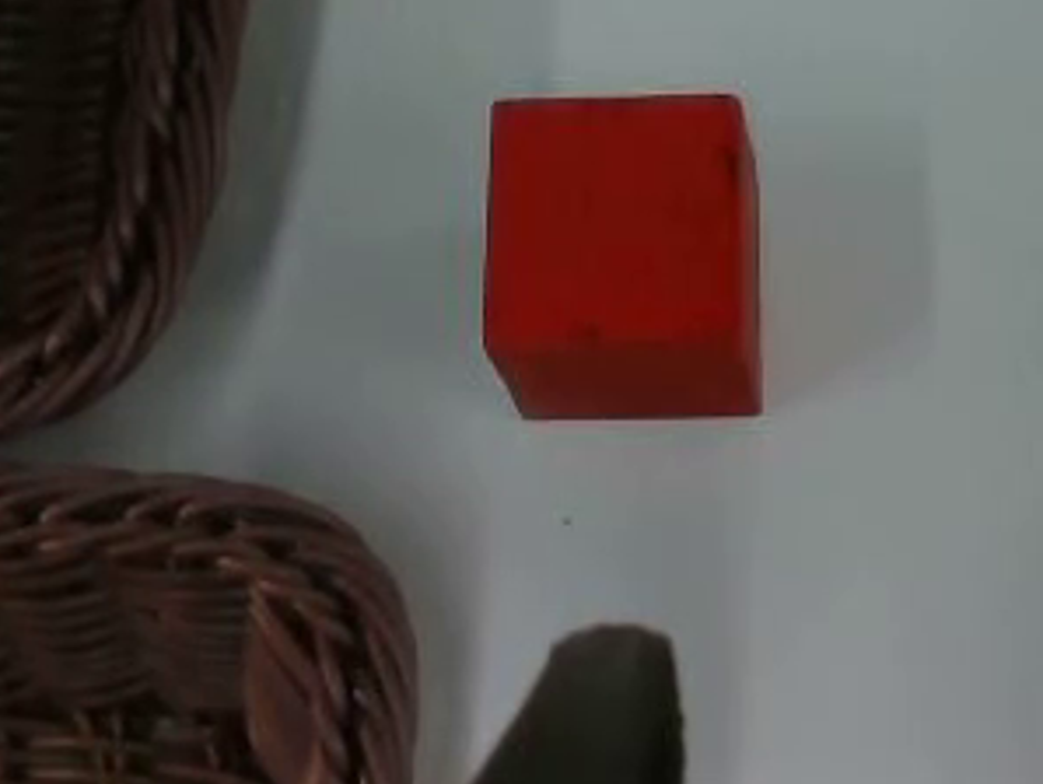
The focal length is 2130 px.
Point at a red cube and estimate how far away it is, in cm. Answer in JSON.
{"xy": [624, 257], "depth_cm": 39.0}
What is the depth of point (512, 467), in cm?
42.7
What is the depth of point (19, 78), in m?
0.451
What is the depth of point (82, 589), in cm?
36.7
